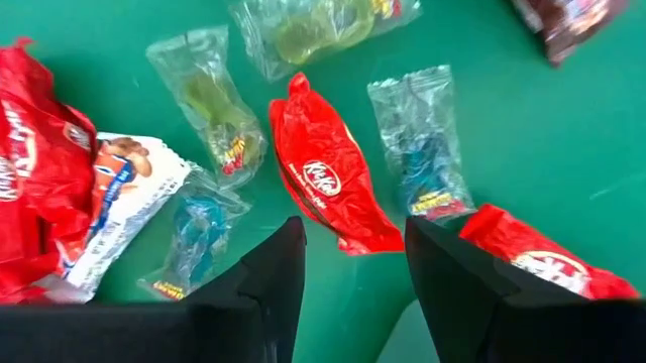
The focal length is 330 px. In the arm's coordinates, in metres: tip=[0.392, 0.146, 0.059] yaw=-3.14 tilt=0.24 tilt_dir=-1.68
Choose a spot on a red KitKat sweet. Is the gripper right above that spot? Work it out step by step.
Red KitKat sweet: at (328, 182)
Where the gripper would land: (344, 212)
Offset right in the image ≈ -0.007 m
Offset up in the image ≈ 0.013 m
Image right, in the arm's axes = (cos(yaw), sin(yaw)) = (cos(-3.14), sin(-3.14)) = (-1.000, -0.002)
Image up, in the arm's axes = (-sin(yaw), cos(yaw)) = (0.002, -1.000)
Move = offset right × image right + offset up × image up = -0.007 × (-1.000, -0.002) + 0.013 × (0.002, -1.000) = (0.007, -0.013) m
Goal = tip + move = (0.392, 0.146) + (0.007, -0.013) = (0.399, 0.133) m
Length of the move = √(0.007² + (-0.013)²) = 0.015 m
Lined up (within 0.02 m)? 0.015 < 0.02, so yes
